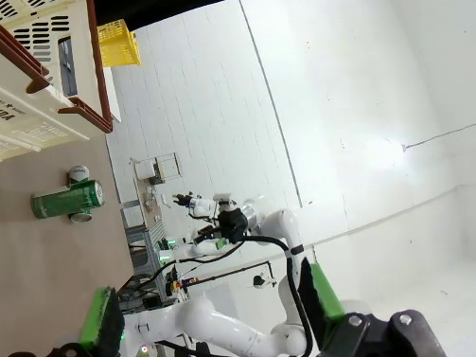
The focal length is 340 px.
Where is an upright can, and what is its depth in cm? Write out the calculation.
Position in the image: (66, 201)
Edges: (64, 189), (71, 213)
Size in the image = sqrt((71 - 64)^2 + (213 - 189)^2) = 25 px
Actual size: about 4.5 cm
Distance = focal length * actual size / size in the image = 340 * 4.5 / 25 = 61.2 cm
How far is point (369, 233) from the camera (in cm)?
400.0
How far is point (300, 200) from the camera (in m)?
4.122
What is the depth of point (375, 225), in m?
3.997
